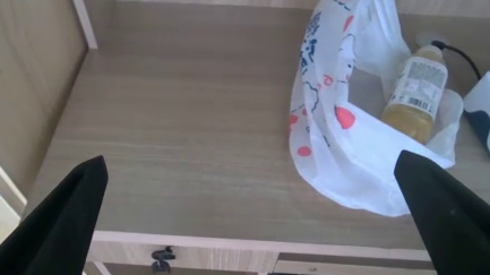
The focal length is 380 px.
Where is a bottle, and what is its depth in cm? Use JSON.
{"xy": [410, 112], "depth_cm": 48.0}
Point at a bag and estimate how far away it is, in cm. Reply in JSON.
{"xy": [346, 146], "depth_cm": 42.6}
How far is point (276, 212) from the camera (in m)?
0.459
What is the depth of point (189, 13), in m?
0.687
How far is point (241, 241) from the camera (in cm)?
43.8
